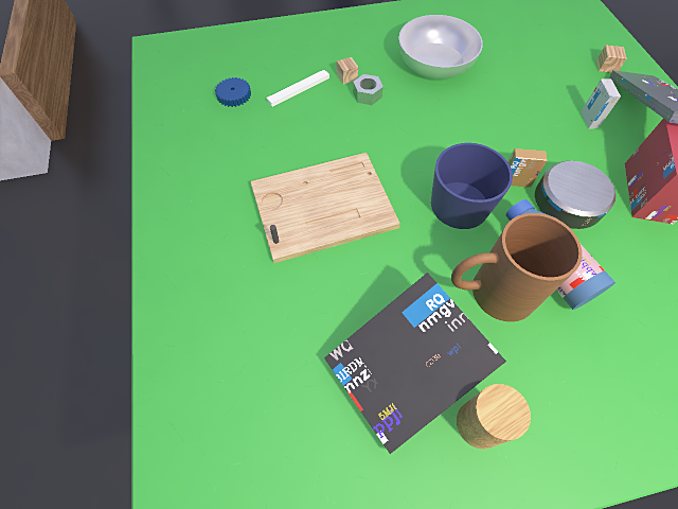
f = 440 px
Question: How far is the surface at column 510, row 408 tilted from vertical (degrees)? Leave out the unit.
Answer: 90

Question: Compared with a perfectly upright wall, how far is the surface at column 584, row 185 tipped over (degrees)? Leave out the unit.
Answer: 90

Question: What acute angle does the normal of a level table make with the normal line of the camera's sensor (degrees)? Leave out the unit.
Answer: 29

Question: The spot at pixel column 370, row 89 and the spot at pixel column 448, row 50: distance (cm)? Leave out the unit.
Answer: 15.4

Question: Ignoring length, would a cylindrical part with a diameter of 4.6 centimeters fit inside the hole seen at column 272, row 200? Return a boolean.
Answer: false

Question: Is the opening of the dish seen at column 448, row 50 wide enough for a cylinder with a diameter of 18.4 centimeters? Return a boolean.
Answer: false

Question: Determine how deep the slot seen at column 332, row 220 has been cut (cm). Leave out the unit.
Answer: 0.3

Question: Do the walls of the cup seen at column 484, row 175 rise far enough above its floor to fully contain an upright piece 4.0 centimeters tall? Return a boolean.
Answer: true

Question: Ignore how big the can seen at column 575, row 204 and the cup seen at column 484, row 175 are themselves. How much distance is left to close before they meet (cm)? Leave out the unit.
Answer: 5.4

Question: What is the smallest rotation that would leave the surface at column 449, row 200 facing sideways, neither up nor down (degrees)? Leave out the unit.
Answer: 5

